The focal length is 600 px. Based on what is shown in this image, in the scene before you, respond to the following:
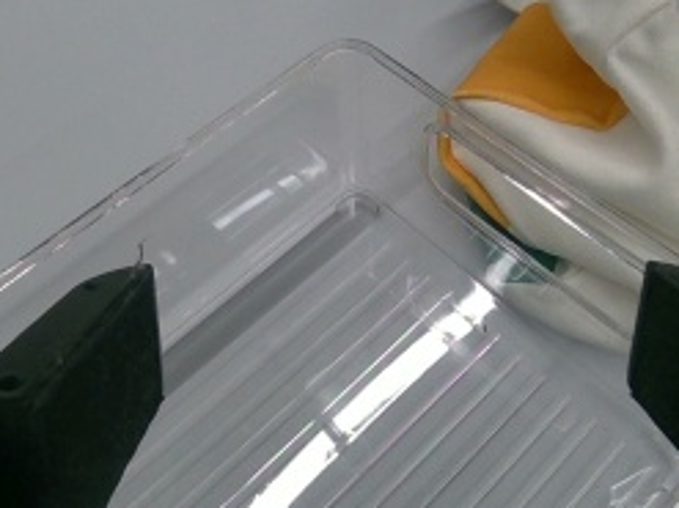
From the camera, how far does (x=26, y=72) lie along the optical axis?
0.961 feet

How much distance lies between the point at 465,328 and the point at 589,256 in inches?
1.91

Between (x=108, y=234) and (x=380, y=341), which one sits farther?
(x=108, y=234)

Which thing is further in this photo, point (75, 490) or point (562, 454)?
point (562, 454)

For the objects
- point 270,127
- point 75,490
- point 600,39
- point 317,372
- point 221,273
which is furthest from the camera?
point 270,127

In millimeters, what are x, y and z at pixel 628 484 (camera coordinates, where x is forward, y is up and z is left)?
(182, -71, -89)

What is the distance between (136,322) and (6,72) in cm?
26.5

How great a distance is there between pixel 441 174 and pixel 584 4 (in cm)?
7.9

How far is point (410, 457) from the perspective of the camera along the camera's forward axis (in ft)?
0.623

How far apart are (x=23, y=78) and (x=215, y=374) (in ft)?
0.625

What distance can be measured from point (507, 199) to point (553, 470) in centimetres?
8.8

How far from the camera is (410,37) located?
287mm

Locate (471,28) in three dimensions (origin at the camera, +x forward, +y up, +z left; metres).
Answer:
(0.287, 0.108, -0.063)

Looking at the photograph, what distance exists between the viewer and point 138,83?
0.284m

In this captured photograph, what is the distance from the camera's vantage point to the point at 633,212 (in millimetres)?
175

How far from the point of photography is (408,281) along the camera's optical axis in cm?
22.1

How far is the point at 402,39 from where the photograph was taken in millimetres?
287

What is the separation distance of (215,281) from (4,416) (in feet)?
0.540

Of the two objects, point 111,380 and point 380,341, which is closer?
point 111,380

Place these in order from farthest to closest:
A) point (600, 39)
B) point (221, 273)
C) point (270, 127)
point (270, 127)
point (221, 273)
point (600, 39)

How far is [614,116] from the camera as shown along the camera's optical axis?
0.194m

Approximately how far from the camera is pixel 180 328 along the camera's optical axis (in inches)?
8.56

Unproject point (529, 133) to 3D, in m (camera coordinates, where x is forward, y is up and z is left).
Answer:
(0.192, 0.039, -0.061)
